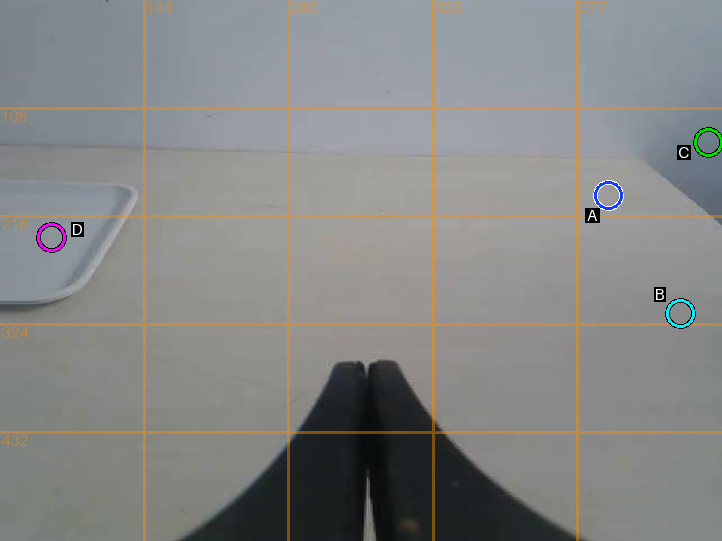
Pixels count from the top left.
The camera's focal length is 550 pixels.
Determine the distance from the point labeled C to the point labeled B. 37.2 cm
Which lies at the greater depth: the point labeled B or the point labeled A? the point labeled A
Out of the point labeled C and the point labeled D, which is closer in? the point labeled D
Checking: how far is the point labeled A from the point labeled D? 56.9 cm
